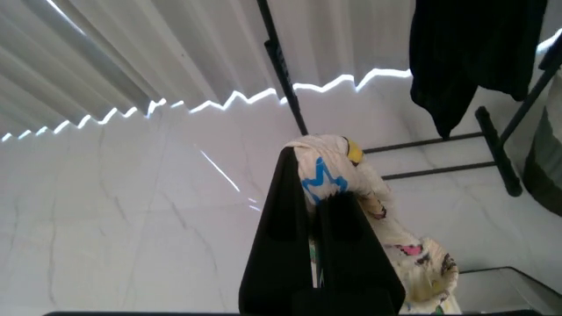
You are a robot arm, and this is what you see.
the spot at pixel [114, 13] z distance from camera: 123 centimetres
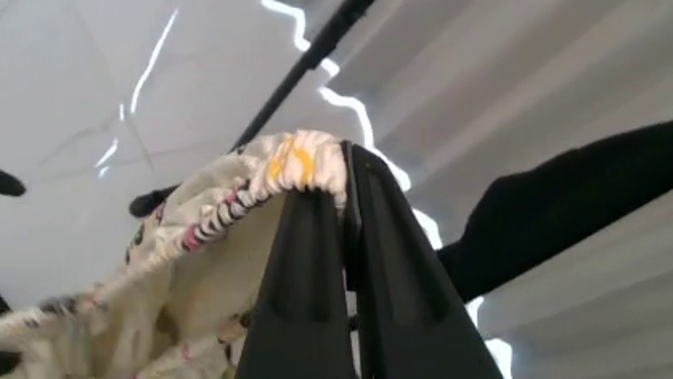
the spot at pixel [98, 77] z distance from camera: 113 centimetres
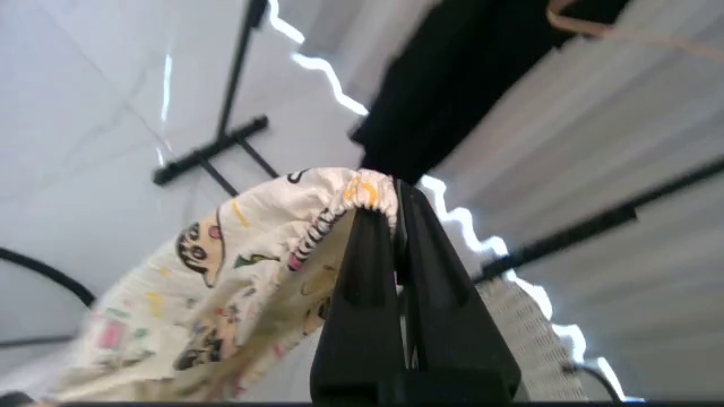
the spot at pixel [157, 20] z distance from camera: 117 centimetres
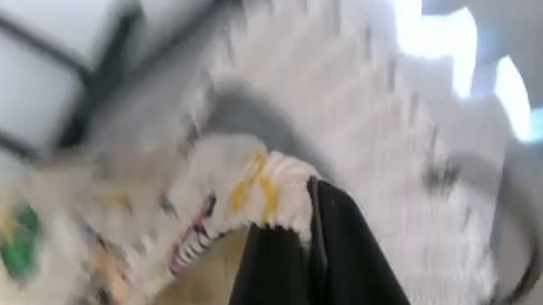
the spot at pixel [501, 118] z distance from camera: 127 centimetres
